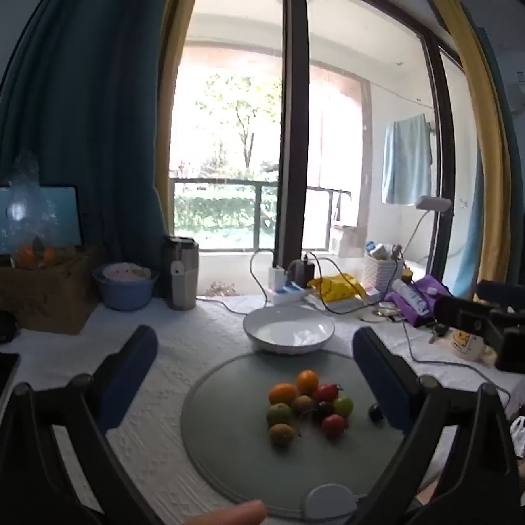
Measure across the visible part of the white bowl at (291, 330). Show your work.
True size ≈ 17.5 cm
Edge pixels: (243, 328), (334, 331)
Size in the image = sqrt((334 - 243)^2 + (331 - 328)^2) = 91 px
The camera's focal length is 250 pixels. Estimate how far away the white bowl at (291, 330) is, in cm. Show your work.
Distance from the camera = focal length * true size / size in the image = 250 * 17.5 / 91 = 48.1 cm
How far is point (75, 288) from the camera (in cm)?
38.3
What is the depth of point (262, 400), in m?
0.30
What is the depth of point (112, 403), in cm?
6.5
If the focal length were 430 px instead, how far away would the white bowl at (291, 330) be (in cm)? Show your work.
Distance from the camera = focal length * true size / size in the image = 430 * 17.5 / 91 = 82.7 cm
